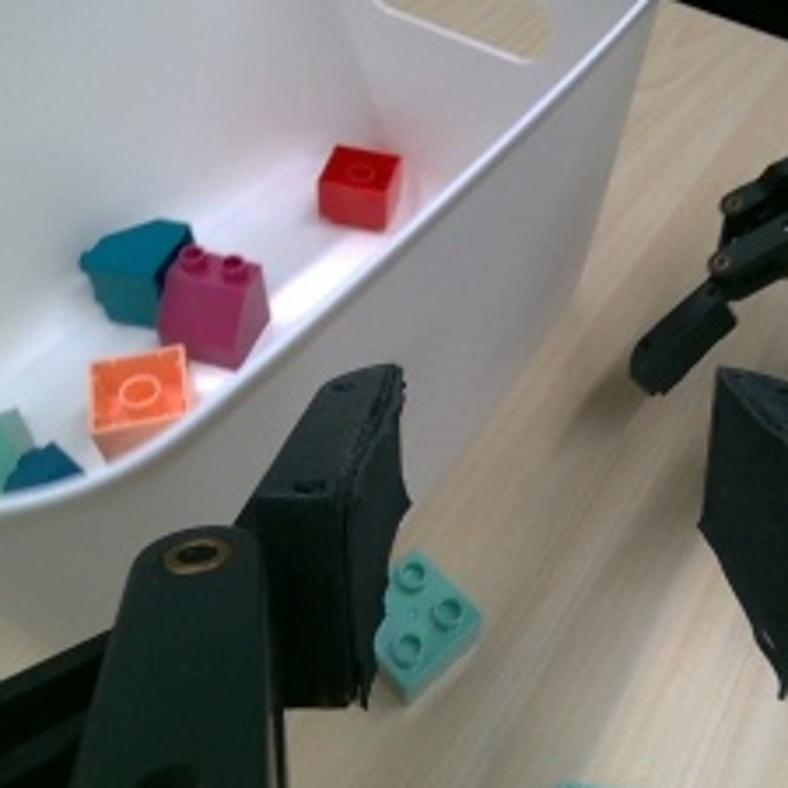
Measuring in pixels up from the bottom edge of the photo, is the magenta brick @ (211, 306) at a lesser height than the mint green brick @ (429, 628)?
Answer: no
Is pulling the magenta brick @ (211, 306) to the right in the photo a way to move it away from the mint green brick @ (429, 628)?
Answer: no
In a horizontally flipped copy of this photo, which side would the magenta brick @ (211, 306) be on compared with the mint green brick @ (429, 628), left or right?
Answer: right
